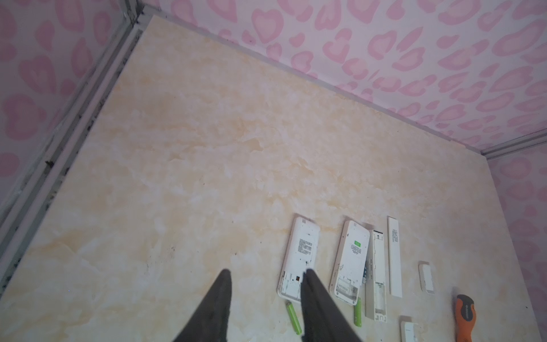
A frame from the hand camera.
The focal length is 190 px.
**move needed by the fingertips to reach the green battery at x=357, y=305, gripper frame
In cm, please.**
17.2 cm to the right, 27.8 cm down, 14.7 cm forward

